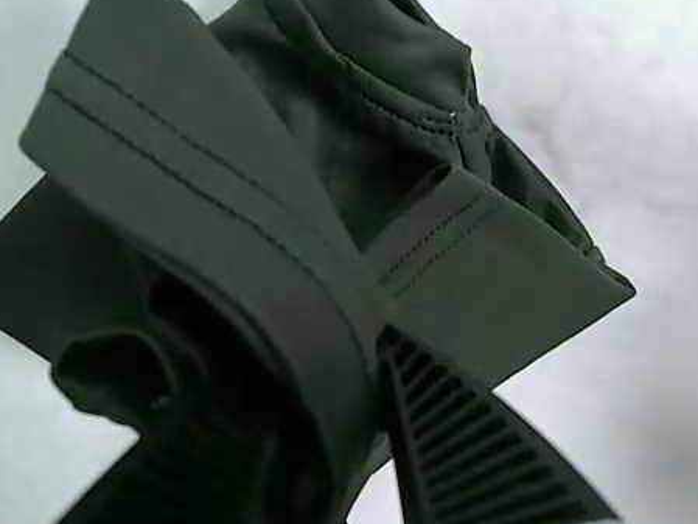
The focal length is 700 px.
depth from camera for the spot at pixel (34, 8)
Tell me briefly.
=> Close to 8.8 inches.
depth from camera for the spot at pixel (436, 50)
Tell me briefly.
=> Close to 7.8 inches.
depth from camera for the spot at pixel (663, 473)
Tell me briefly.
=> Close to 9.8 inches.
